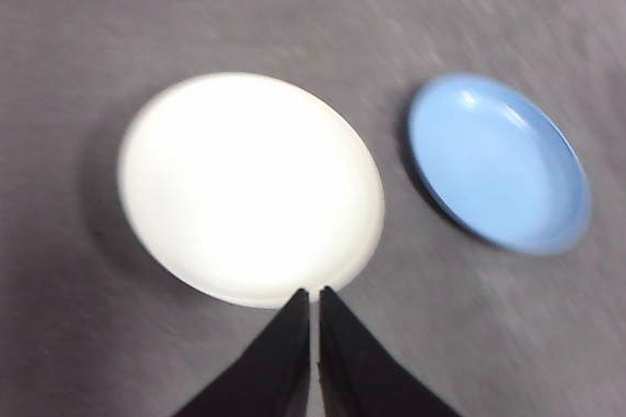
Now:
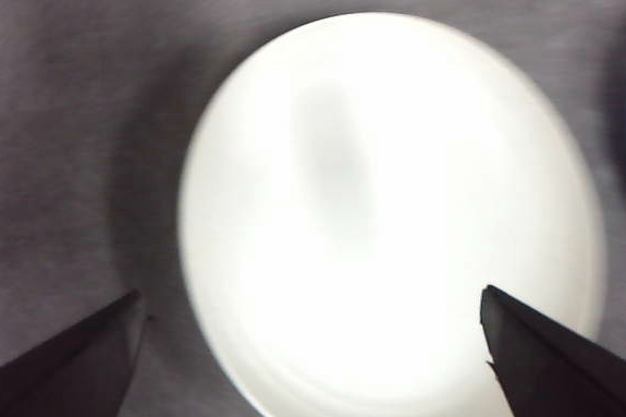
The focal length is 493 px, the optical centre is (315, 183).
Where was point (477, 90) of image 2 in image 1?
[311, 122]
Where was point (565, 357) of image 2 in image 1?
on the gripper
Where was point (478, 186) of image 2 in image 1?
[317, 174]
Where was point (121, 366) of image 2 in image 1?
on the gripper
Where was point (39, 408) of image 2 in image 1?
on the gripper
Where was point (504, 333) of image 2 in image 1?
on the gripper
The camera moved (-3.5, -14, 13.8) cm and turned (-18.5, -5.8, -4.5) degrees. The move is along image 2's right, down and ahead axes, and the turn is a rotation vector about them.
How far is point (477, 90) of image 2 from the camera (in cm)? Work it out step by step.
Match in image 1: (311, 122)
Lens distortion: small
Without the rotation = (311, 122) rotated by (18.5, 5.8, 4.5) degrees = (376, -52)
Disparity in y = -52 − 90 = -142 px
Pixels from centre = -52 − 183 = -235 px
Depth = (focal length × move down − pixels from centre × move ahead) / disparity = (493 × (-14) − (-235) × 13.8) / (-142) = (-6902 − (-3243)) / (-142) = -3659 / (-142) = 25.8 cm
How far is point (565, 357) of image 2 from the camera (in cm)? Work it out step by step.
Match in image 1: it moves with the camera, so can't triangulate
Depth ≈ 8.7 cm
